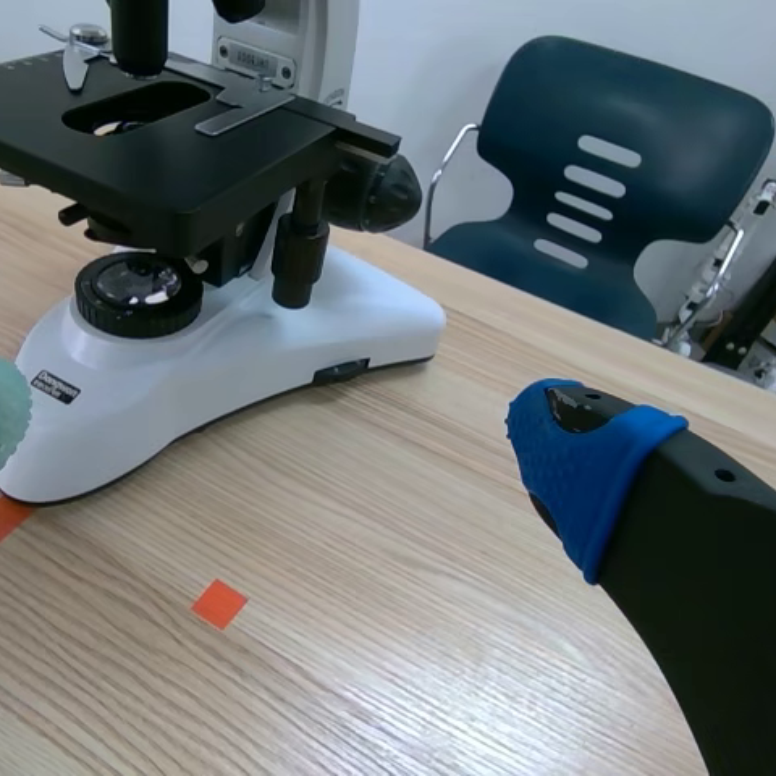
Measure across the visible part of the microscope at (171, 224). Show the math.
True size ≈ 20.1 cm
Edge pixels: (108, 34), (234, 412)
Size in the image = √((234 - 108)² + (412 - 34)²) = 398 px
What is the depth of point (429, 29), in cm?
119.4
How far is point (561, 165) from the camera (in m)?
1.135
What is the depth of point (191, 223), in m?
0.207
